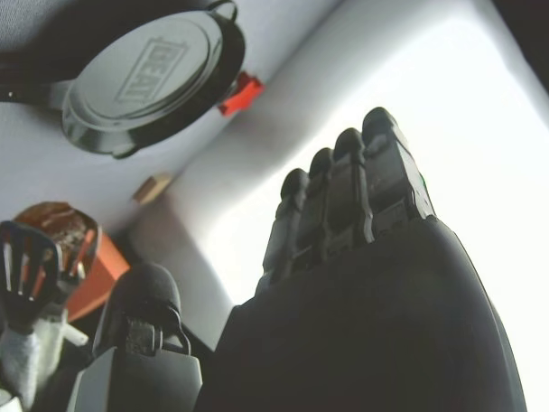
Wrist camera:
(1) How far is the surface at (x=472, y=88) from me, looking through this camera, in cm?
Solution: 35.3 centimetres
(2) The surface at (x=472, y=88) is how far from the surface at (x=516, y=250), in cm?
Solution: 22.8 centimetres
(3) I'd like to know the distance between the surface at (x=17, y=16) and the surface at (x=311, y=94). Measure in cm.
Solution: 32.4 centimetres
